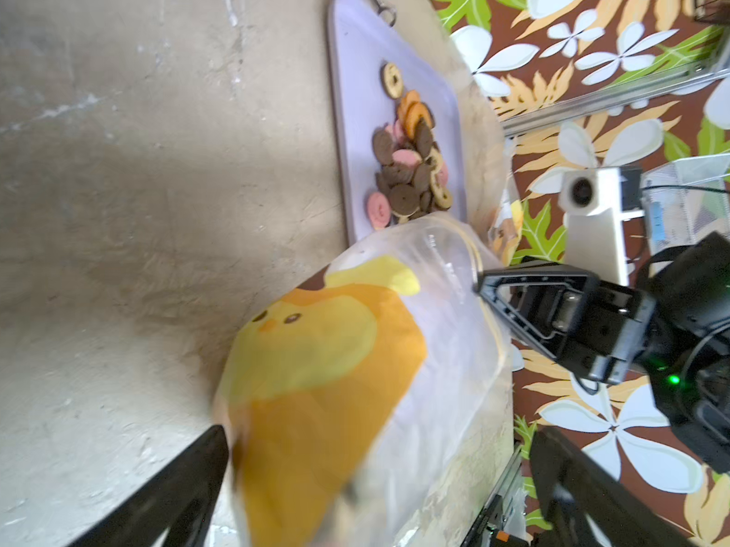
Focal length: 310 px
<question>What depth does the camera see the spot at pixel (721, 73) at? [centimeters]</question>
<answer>54.1 cm</answer>
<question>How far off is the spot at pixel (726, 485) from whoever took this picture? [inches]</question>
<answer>20.0 in</answer>
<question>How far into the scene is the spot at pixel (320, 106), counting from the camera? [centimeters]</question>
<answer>24.3 cm</answer>
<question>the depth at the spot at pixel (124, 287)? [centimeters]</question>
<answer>14.4 cm</answer>
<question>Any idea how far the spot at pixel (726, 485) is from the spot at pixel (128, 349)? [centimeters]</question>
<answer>88.2 cm</answer>
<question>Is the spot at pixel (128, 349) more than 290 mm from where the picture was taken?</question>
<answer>no</answer>
